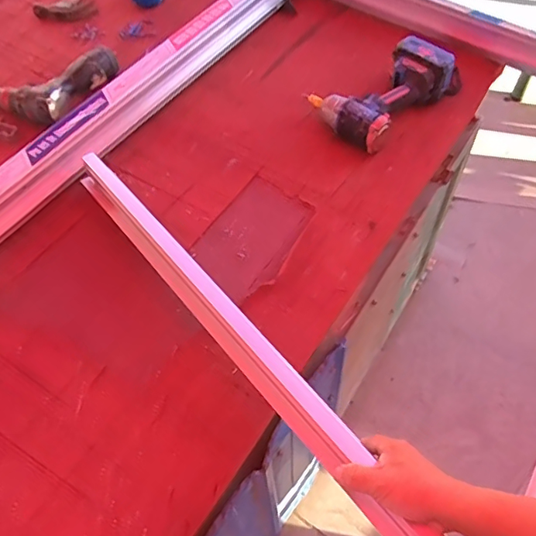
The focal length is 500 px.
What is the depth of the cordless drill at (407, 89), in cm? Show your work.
Endpoints: (333, 133), (448, 51)
Physical size ≈ 26.1 cm
Size in the image = √((448 − 333)² + (133 − 51)²) = 141 px
Distance = focal length × physical size / size in the image = 500 × 26.1 / 141 = 92.6 cm
